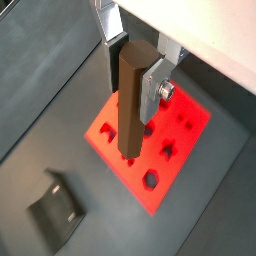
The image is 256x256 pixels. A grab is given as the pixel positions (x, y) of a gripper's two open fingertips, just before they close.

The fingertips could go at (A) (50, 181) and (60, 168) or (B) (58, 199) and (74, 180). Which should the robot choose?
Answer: B

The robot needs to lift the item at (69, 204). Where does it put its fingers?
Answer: [[60, 198], [76, 188]]

